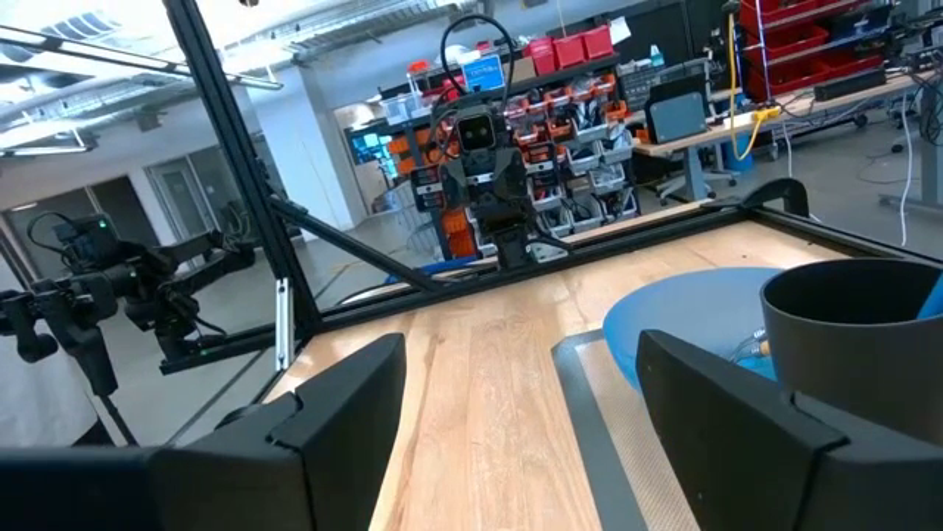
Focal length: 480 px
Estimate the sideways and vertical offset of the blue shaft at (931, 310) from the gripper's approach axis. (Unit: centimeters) The gripper should go 17.8 cm right and 2.8 cm down.
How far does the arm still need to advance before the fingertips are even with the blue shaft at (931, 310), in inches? About 3.2 in.
